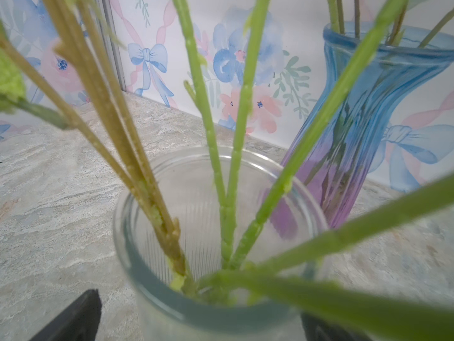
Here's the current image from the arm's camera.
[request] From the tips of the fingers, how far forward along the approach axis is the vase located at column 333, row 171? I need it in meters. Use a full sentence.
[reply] Along the tool axis, the vase located at column 333, row 171 sits beyond the tool tip by 0.155 m.
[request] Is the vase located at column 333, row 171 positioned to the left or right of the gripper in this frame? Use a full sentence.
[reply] The lateral correction needed for the vase located at column 333, row 171 is to the right.
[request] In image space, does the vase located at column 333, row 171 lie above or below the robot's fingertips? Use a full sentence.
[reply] In the shot, the vase located at column 333, row 171 is above the robot's fingertips.
